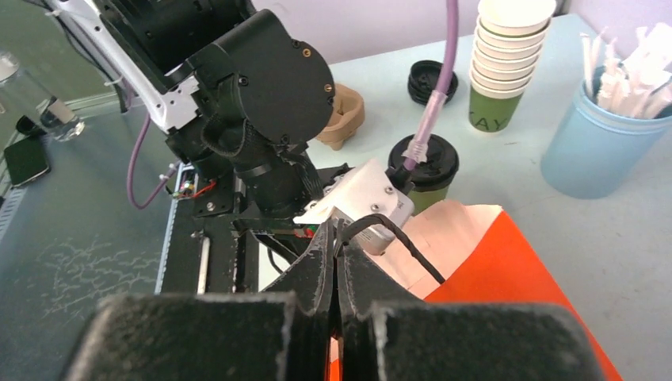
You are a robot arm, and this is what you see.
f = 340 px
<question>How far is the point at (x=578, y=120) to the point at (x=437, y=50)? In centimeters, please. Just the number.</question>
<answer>39.2</answer>
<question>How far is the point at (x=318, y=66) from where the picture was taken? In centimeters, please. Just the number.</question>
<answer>18.7</answer>
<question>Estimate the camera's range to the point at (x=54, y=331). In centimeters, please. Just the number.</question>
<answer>50.7</answer>
